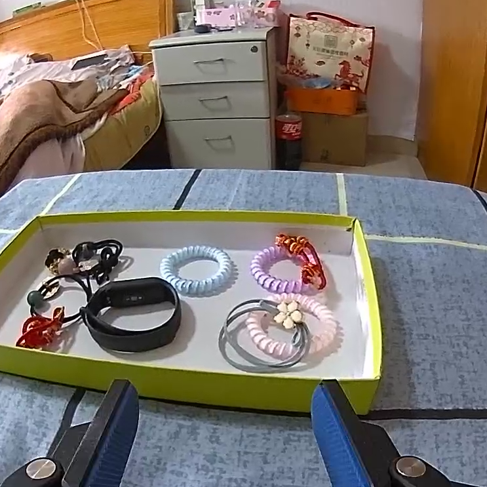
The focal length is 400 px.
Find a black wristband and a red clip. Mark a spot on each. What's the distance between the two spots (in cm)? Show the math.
Black wristband: pixel (143, 290), depth ≈ 26.8 cm
Red clip: pixel (40, 332), depth ≈ 24.5 cm
Gap across the image ≈ 7.1 cm
Depth gap = 26.8 − 24.5 = 2.3 cm
Total distance = √(gap across the image² + depth gap²) = √(7.1² + 2.3²) = 7.5 cm
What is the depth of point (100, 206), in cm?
40.1
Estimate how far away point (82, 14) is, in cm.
145.8
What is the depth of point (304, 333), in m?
0.230
